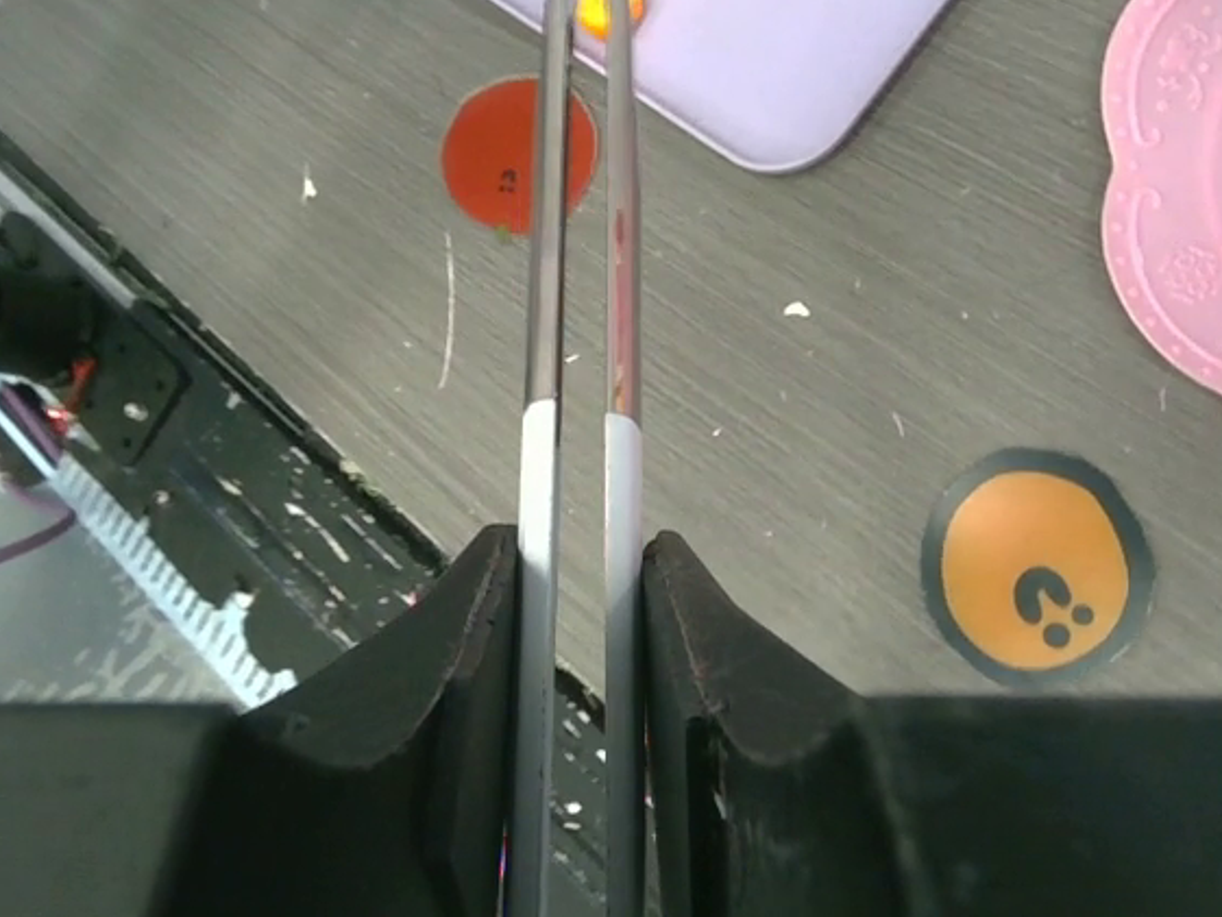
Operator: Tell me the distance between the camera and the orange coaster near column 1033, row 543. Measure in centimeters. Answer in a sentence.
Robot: Measured from the camera, the orange coaster near column 1033, row 543 is 36.1cm away.
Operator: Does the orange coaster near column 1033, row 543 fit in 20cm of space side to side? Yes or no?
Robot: Yes.
